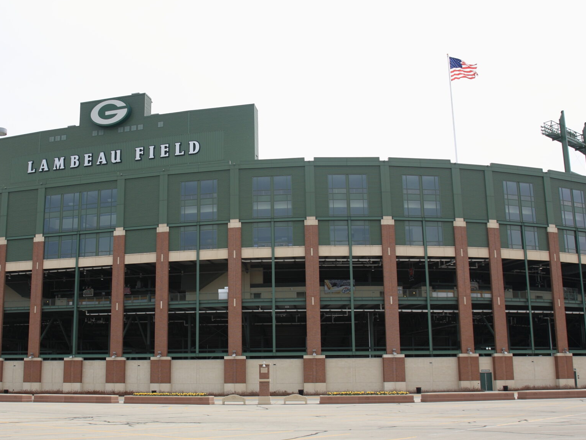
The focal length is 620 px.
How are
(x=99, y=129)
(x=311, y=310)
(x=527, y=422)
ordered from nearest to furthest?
(x=527, y=422), (x=311, y=310), (x=99, y=129)

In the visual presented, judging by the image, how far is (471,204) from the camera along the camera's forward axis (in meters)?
61.7

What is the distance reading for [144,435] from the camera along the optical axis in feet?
68.5

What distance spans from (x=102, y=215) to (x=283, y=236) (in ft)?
60.5

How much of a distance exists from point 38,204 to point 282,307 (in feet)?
90.2

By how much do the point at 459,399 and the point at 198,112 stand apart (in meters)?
38.3

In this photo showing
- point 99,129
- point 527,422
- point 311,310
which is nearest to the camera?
point 527,422

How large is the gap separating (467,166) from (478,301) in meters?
12.9

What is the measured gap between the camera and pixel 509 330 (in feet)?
233

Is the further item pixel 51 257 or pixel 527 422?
pixel 51 257

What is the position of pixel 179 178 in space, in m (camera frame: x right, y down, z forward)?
(-11.11, -4.08, 60.22)

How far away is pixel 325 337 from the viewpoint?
68.8 meters

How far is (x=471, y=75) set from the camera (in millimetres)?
59123

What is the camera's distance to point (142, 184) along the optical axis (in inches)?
2394

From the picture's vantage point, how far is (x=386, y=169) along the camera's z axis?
60.3 metres

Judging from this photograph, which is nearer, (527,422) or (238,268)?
(527,422)

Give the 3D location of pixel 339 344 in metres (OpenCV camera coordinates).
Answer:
(5.04, 13.61, 68.21)

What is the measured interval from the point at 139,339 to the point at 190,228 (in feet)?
52.9

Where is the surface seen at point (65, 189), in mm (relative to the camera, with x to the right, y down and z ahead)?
(-23304, -3153, 62228)

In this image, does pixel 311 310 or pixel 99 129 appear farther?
pixel 99 129

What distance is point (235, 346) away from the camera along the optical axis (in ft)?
181

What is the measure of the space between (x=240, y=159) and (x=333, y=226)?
41.0 feet

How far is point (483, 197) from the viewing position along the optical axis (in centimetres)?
6215
